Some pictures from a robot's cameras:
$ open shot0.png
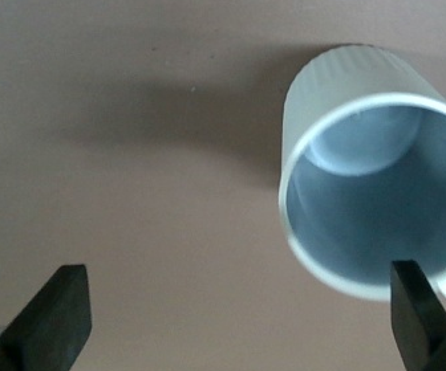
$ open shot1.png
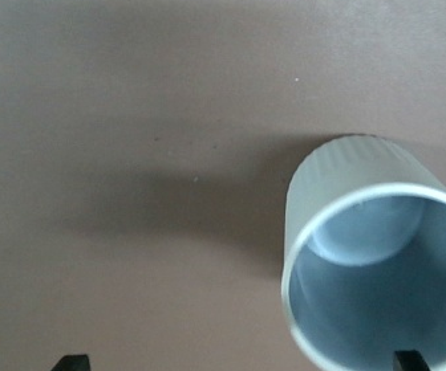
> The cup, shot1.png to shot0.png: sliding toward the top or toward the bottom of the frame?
toward the top
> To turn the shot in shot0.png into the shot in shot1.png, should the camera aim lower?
no
